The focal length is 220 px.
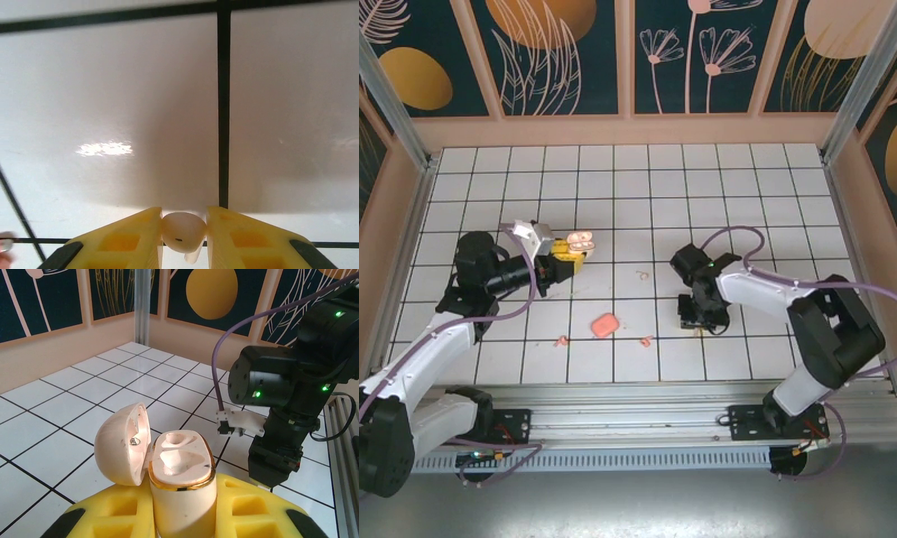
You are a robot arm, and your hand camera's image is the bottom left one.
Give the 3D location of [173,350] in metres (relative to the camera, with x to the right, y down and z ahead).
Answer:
(-0.021, -0.217, 0.881)

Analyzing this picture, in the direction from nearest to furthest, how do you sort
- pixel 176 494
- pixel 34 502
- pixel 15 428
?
1. pixel 176 494
2. pixel 34 502
3. pixel 15 428

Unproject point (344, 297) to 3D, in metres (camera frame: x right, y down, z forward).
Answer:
(0.180, -0.116, 0.239)

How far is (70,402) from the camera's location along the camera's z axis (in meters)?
0.51

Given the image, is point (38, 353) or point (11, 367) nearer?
point (11, 367)

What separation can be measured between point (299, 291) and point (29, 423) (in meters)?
0.75

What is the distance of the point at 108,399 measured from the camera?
1.766 ft

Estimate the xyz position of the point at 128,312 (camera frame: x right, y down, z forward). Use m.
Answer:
(-0.183, -0.338, 0.813)

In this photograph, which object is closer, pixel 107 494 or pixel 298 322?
pixel 107 494

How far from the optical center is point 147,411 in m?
0.52

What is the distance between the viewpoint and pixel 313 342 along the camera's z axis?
0.828 ft

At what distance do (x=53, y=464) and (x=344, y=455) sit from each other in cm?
57.2

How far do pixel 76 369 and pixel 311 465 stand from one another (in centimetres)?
63.8

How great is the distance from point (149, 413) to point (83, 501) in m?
0.45

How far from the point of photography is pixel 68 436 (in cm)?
42.3

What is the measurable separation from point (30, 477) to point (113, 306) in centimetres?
58.7

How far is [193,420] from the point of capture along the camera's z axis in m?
0.51

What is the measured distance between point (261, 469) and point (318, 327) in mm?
201

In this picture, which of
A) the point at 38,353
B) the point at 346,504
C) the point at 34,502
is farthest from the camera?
the point at 38,353

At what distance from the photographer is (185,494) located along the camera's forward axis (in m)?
0.06

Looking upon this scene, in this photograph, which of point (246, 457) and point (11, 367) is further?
point (11, 367)

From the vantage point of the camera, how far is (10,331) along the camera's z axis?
0.48 metres

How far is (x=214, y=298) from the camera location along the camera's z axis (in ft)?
2.38
